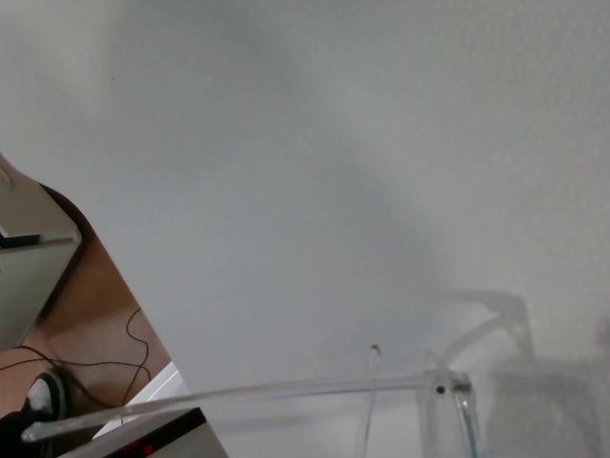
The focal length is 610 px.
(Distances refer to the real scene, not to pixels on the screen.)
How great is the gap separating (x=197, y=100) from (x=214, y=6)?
0.118 ft

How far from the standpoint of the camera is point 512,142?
19.1 cm

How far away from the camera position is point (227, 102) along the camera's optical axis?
0.238 m

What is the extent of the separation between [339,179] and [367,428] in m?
0.090

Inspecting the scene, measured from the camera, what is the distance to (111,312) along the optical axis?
1195 mm

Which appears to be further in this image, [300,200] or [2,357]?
[2,357]

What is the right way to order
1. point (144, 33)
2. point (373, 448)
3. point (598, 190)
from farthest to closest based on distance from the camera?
point (144, 33) → point (373, 448) → point (598, 190)

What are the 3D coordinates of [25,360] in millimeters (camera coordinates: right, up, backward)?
(-601, -283, -1333)

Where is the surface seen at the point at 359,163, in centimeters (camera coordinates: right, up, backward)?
(1.9, 2.3, -21.5)

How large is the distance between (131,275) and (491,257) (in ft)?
0.495

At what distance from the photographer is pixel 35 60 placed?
11.09 inches

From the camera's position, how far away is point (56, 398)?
124.3 cm

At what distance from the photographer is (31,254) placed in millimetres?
1093

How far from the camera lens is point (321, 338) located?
226mm

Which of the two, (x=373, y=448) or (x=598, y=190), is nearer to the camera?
(x=598, y=190)

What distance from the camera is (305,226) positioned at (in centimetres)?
22.6

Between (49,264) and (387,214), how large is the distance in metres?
1.084

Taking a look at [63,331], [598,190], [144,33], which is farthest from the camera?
[63,331]

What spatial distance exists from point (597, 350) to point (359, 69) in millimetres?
118

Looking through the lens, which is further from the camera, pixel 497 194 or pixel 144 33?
pixel 144 33

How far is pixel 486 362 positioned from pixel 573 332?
29mm

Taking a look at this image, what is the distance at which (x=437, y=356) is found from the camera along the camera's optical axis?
207 mm

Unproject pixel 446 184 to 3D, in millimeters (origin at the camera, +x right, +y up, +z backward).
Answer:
(47, 15, -202)
